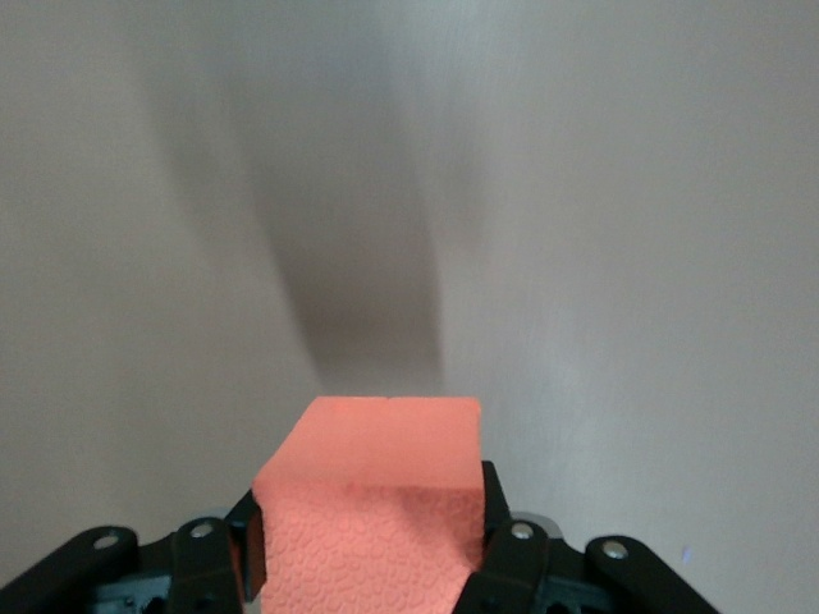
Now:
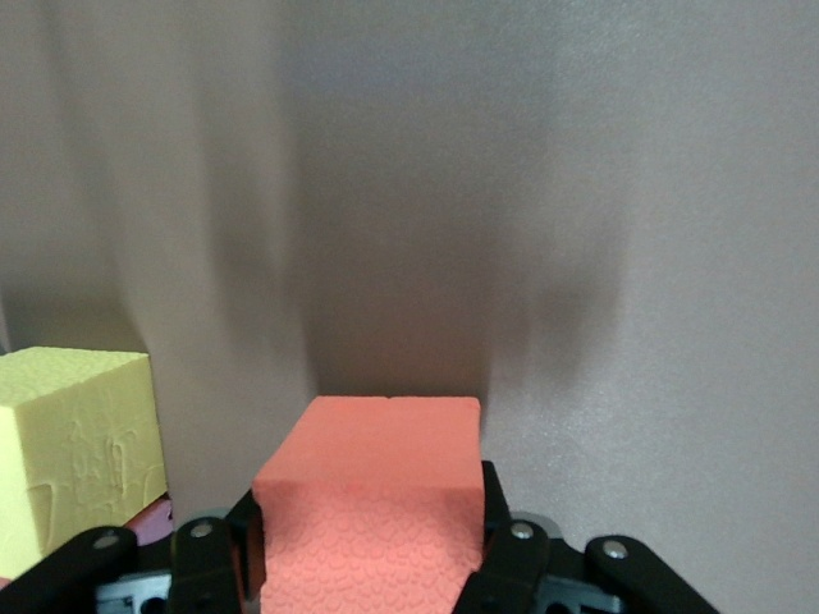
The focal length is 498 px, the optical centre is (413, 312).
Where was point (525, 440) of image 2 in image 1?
out of view
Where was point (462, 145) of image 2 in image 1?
hidden
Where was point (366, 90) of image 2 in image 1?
hidden
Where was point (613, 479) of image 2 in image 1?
out of view
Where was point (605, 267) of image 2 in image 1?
hidden
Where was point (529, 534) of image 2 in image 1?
on the gripper
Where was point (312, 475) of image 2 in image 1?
moved
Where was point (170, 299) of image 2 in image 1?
out of view
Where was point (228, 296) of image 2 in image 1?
out of view
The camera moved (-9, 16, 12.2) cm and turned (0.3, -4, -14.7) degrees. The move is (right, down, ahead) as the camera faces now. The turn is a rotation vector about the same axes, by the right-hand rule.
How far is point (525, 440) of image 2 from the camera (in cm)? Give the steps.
Same point in image 1: out of view, so can't triangulate
Depth ~ 18.1 cm
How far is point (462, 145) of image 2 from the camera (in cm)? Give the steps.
Same point in image 1: hidden, so can't triangulate
Depth ~ 16.3 cm
